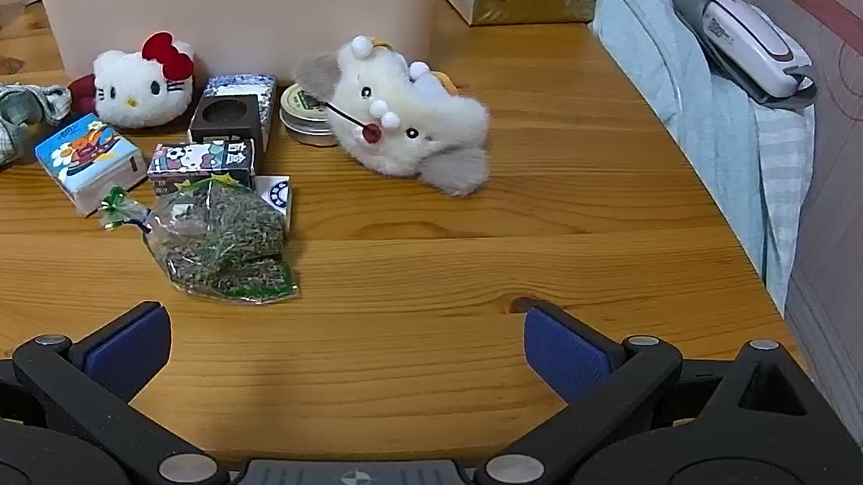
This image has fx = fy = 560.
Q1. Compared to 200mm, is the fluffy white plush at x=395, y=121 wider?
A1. No

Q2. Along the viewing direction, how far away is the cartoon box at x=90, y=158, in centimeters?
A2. Approximately 28.7cm

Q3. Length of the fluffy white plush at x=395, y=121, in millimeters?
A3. Approximately 120mm

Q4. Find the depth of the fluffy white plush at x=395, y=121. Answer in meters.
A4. Approximately 0.282m

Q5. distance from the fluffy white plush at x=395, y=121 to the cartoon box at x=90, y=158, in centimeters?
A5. Approximately 17.0cm

